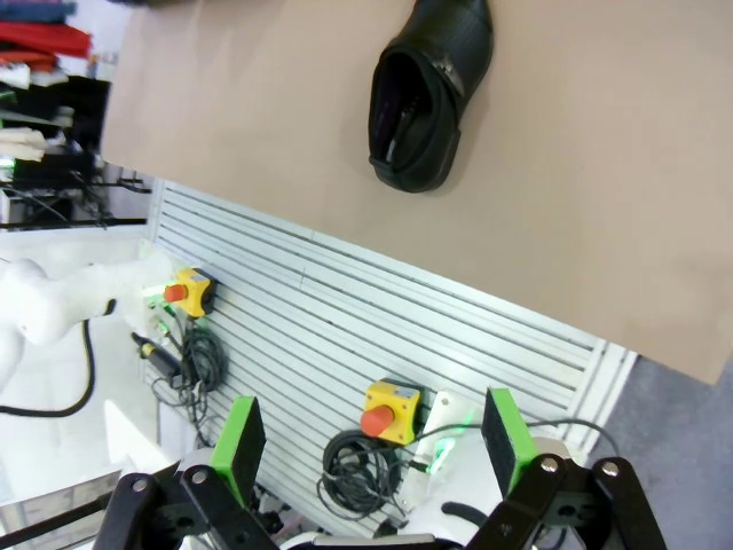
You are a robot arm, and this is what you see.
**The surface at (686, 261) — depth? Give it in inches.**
12 inches

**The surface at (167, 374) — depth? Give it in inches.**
36 inches

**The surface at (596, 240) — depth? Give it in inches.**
14 inches

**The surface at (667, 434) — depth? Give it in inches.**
42 inches

